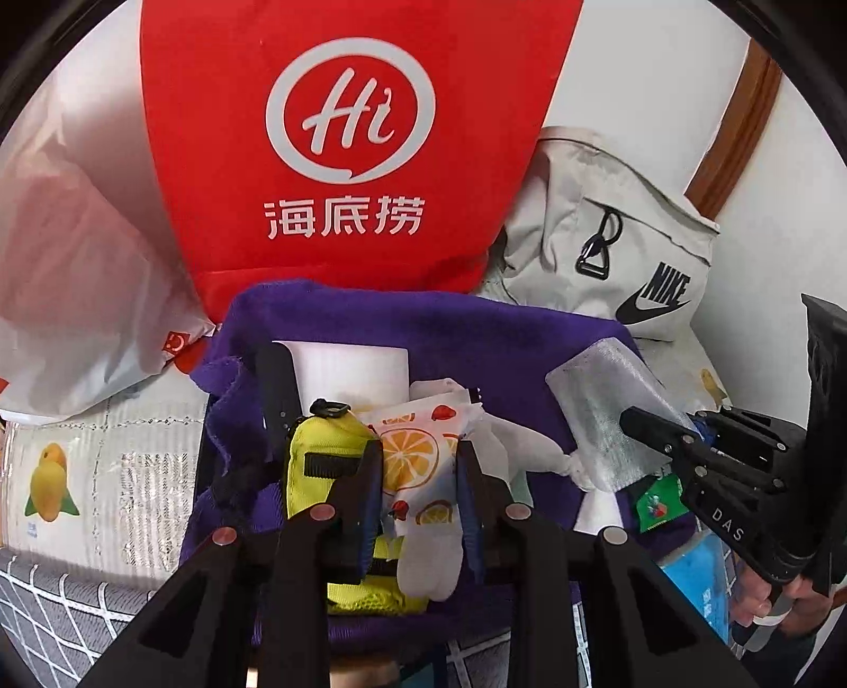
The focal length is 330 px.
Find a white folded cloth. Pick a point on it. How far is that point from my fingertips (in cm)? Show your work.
Where the fingertips would meet: pixel (417, 452), depth ≈ 13.1 cm
White folded cloth: pixel (349, 371), depth ≈ 17.7 cm
Ahead = object depth − fingertip depth = 17.7 − 13.1 = 4.6 cm
Right of the fingertips ≈ -3.8 cm
Down from the fingertips ≈ -3.3 cm
Distance = √(ahead² + right² + down²) = √(4.6² + (-3.8)² + (-3.3)²) = 6.8 cm
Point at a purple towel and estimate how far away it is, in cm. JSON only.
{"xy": [423, 323], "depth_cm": 23.0}
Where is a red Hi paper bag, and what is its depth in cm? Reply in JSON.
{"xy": [344, 138], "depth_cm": 13.1}
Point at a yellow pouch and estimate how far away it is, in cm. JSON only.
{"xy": [323, 455], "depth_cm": 13.3}
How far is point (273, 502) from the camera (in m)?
0.15
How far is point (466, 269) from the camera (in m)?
0.24
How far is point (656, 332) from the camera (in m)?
0.30
